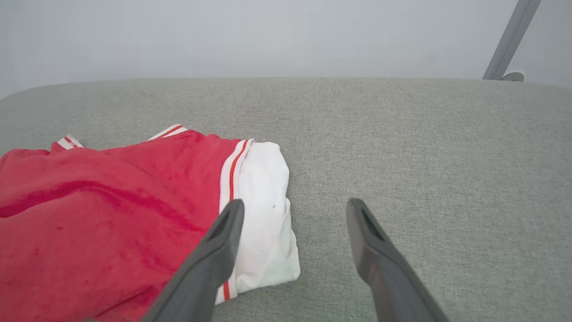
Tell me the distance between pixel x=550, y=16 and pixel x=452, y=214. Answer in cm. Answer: 53.6cm
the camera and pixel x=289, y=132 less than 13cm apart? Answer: no
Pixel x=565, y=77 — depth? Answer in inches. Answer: 20.6in
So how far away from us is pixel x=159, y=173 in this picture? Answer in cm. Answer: 24.1cm
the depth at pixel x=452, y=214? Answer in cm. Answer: 20.5cm
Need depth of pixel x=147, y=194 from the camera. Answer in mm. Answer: 216mm
